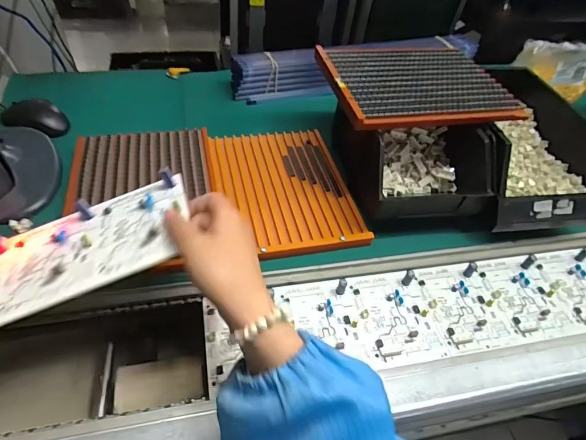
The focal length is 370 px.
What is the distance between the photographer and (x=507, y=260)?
0.502 metres

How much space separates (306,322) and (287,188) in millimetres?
196

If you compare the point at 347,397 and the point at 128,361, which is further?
the point at 128,361

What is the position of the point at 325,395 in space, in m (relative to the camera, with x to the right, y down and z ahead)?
(0.021, 0.115, 0.244)

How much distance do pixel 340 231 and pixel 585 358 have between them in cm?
29.0

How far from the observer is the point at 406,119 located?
0.439m

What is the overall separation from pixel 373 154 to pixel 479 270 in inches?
8.01

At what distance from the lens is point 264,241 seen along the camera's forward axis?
1.474ft

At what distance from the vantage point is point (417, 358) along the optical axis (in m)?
0.393

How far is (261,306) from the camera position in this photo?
0.267 m

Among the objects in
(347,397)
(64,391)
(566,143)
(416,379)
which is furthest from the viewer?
(566,143)

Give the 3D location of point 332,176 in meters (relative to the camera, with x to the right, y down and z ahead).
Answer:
(0.057, -0.063, 0.541)

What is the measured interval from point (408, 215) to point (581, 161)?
10.10 inches

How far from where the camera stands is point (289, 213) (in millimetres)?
489

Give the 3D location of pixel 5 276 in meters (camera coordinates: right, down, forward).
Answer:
(-0.255, 0.050, 0.318)

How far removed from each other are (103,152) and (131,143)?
0.132 ft

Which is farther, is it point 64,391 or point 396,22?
point 396,22

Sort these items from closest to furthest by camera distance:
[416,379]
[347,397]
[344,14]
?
[347,397], [416,379], [344,14]

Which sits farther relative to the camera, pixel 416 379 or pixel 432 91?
pixel 432 91

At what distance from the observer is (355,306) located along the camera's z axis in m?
0.428

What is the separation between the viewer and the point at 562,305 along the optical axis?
0.463 meters

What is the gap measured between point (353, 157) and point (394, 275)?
0.557 ft

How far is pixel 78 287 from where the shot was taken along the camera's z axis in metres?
0.291
